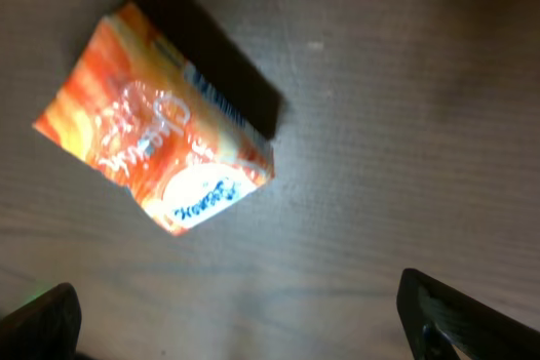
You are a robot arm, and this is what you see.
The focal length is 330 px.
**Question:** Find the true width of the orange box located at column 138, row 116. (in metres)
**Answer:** 0.067 metres

